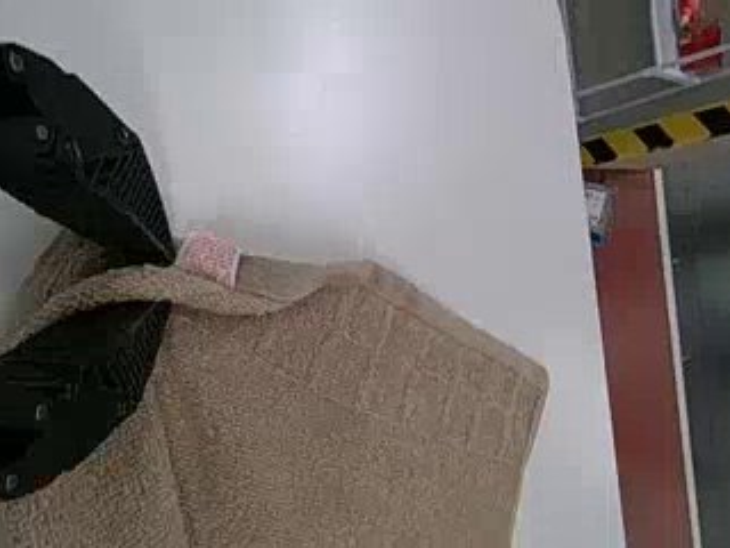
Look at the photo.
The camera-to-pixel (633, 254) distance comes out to 2273 mm.
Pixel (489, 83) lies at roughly 318 mm from the camera.
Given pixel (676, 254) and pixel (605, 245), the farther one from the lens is pixel (676, 254).
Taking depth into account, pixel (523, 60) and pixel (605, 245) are 1974 mm apart.
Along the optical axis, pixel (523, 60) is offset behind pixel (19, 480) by 231 mm.
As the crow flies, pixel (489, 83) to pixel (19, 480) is 312 mm.
